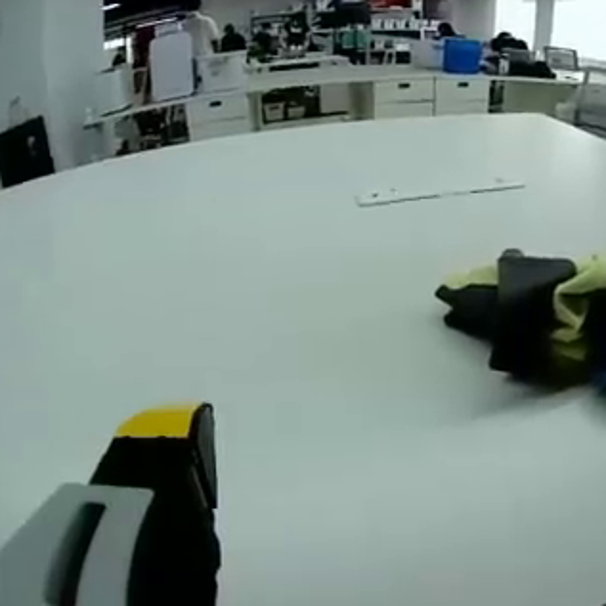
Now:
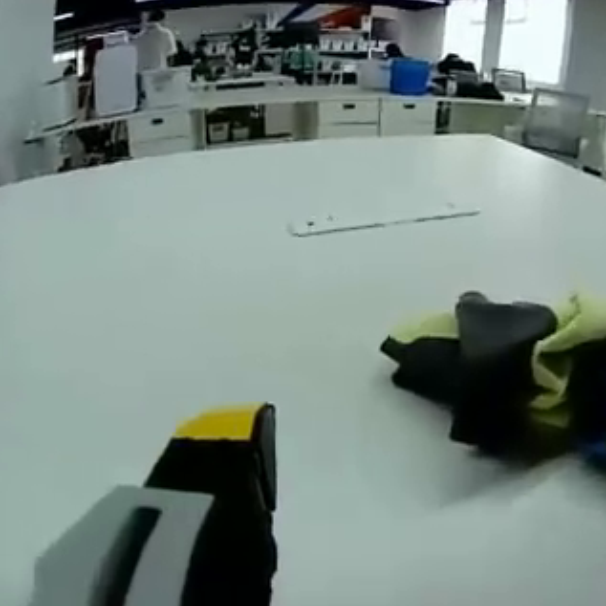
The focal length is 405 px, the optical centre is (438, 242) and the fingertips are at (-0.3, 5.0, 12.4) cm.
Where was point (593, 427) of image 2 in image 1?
out of view
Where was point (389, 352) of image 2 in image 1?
[442, 297]
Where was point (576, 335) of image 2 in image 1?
[591, 281]
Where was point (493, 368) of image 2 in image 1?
[522, 306]
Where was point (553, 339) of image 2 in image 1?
[571, 283]
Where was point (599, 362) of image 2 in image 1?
out of view
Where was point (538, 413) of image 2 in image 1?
[559, 346]
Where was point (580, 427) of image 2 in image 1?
[595, 360]
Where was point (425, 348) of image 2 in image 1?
[472, 294]
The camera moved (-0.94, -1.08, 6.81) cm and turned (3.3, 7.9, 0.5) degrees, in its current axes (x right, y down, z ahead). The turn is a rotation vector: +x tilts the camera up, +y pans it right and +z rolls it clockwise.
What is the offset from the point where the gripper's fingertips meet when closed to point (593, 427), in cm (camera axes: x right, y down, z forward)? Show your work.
In image 1: out of view, so can't triangulate
Depth by eye ≈ 23.9 cm
Right of the camera ≈ 10.5 cm
Down from the camera ≈ 12.5 cm
From the fingertips = (right, down, depth) - fingertips = (10.5, 12.5, 23.9) - (-0.3, 5.0, 12.4) = (10.8, 7.5, 11.5) cm
Between the fingers? no
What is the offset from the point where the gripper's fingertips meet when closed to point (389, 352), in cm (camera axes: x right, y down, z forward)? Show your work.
In image 1: (442, 297)
Lens distortion: too large to triangulate
Depth by eye ≈ 29.5 cm
Right of the camera ≈ -3.7 cm
Down from the camera ≈ 8.3 cm
From the fingertips = (right, down, depth) - fingertips = (-3.7, 8.3, 29.5) - (-0.3, 5.0, 12.4) = (-3.4, 3.3, 17.1) cm
Between the fingers? no
